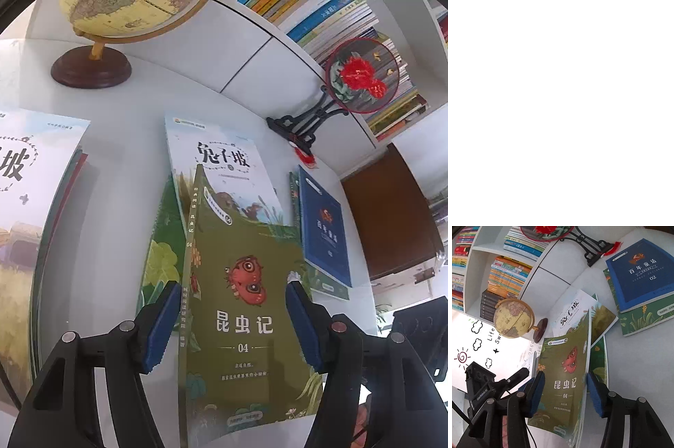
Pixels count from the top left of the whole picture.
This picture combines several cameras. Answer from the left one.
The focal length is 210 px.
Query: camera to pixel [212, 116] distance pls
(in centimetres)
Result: 32.5 centimetres
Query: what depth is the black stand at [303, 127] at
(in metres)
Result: 0.452 metres
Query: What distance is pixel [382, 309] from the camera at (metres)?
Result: 1.201 metres
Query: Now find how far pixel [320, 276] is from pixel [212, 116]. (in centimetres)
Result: 31.7 centimetres
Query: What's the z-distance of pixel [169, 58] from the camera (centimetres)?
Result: 30.0 centimetres
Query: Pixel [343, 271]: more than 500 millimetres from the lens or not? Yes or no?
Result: No
